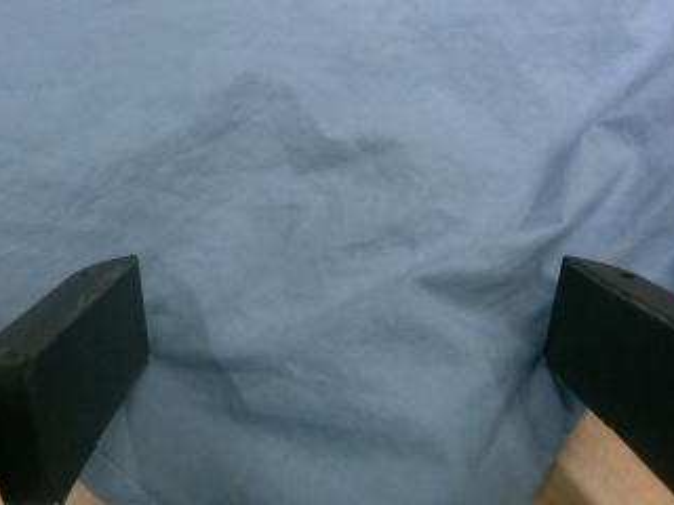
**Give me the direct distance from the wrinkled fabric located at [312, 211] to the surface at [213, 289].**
The direct distance between the wrinkled fabric located at [312, 211] and the surface at [213, 289] works out to 33mm.

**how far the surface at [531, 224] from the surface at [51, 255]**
The surface at [531, 224] and the surface at [51, 255] are 118mm apart.

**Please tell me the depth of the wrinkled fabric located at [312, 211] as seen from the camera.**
The z-distance from the camera to the wrinkled fabric located at [312, 211] is 118mm.

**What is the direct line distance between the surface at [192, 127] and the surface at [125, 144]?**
Measured point to point, the surface at [192, 127] and the surface at [125, 144] are 18mm apart.

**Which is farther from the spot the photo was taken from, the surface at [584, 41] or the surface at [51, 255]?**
Checking the surface at [584, 41] against the surface at [51, 255], the farther from the camera turns out to be the surface at [584, 41].

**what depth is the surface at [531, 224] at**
Seen from the camera, the surface at [531, 224] lies at a depth of 119mm.

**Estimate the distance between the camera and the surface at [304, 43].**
The z-distance from the camera to the surface at [304, 43] is 150mm.

